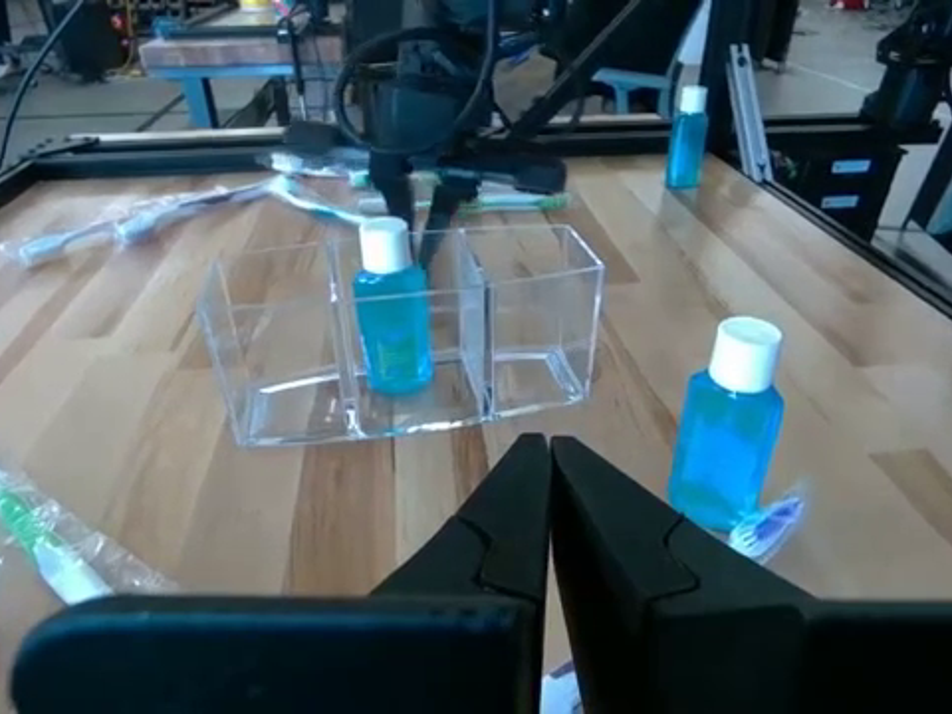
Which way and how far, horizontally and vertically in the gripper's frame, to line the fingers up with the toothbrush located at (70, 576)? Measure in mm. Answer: Move 190 millimeters to the left and 125 millimeters down.
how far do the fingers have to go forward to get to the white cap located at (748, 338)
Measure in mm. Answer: About 134 millimeters along the axis.
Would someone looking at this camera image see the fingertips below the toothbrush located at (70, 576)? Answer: No.
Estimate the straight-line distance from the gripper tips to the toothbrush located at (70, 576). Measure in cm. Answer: I'd put it at 26.1 centimeters.
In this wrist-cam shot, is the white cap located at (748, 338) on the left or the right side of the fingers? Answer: Pretty sure it's right.
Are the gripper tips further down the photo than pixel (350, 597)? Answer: No.
